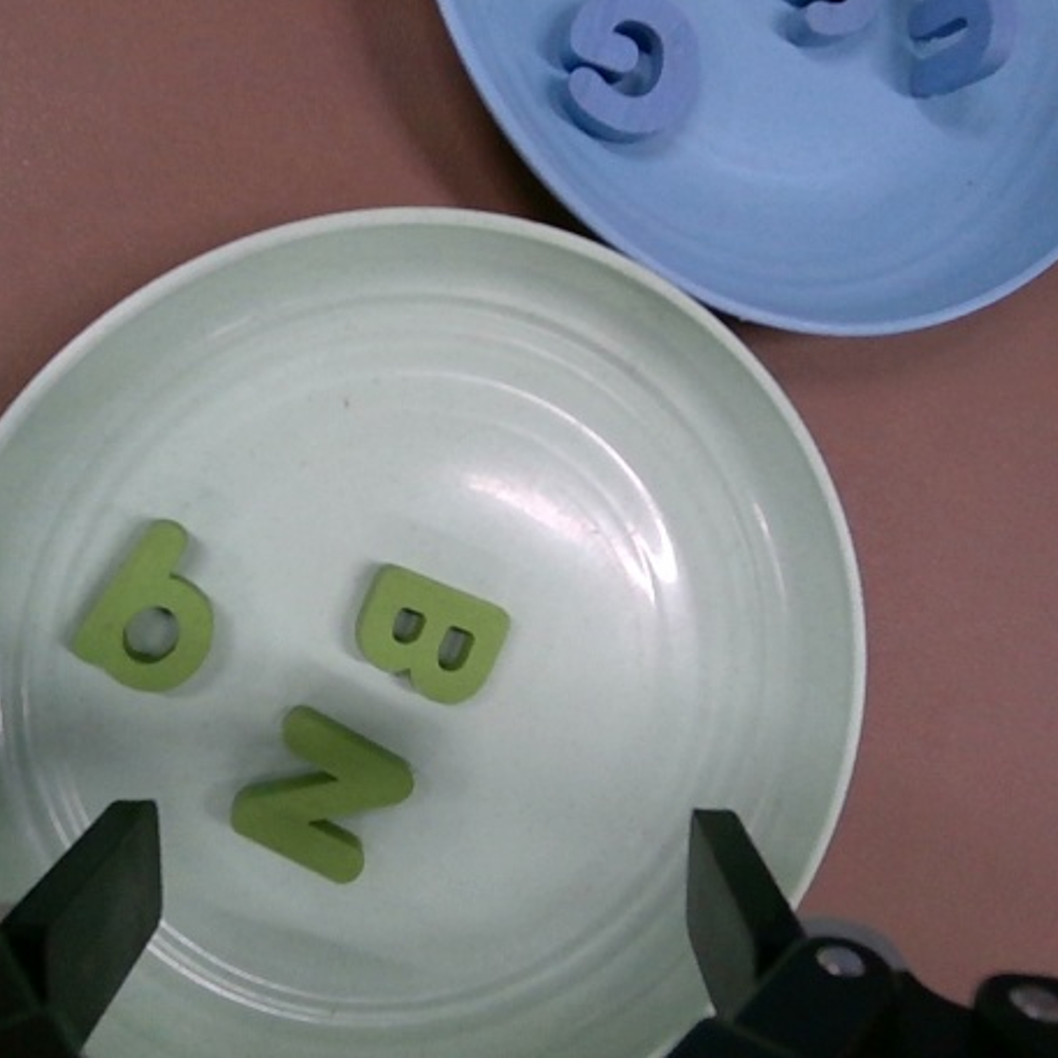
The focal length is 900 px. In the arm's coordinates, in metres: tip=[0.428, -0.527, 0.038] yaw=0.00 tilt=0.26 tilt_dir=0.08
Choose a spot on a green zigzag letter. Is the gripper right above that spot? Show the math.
Green zigzag letter: pixel (286, 815)
Going straight down, the gripper lands at: (397, 788)
Offset right in the picture ≈ -0.024 m
Offset up in the picture ≈ -0.003 m
Picture right, in the arm's axes = (cos(yaw), sin(yaw)) = (cos(0.00), sin(0.00)) = (1.000, 0.000)
Picture up, in the arm's axes = (-sin(yaw), cos(yaw)) = (0.000, 1.000)
Move = offset right × picture right + offset up × picture up = -0.024 × (1.000, 0.000) + (-0.003) × (0.000, 1.000) = (-0.024, -0.003) m
Target = tip + move = (0.428, -0.527) + (-0.024, -0.003) = (0.404, -0.530) m
Distance to move = √((-0.024)² + (-0.003)²) = 0.024 m
Lined up (within 0.02 m)? 0.024 ≥ 0.02, so no
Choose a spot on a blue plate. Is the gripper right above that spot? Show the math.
Blue plate: pixel (813, 198)
Going straight down, the gripper lands at: (397, 788)
Offset right in the picture ≈ 0.106 m
Offset up in the picture ≈ 0.134 m
Picture right, in the arm's axes = (cos(yaw), sin(yaw)) = (cos(0.00), sin(0.00)) = (1.000, 0.000)
Picture up, in the arm's axes = (-sin(yaw), cos(yaw)) = (0.000, 1.000)
Move = offset right × picture right + offset up × picture up = 0.106 × (1.000, 0.000) + 0.134 × (0.000, 1.000) = (0.106, 0.134) m
Target = tip + move = (0.428, -0.527) + (0.106, 0.134) = (0.534, -0.393) m
Distance to move = √(0.106² + 0.134²) = 0.171 m
Lined up (within 0.02 m)? 0.171 ≥ 0.02, so no
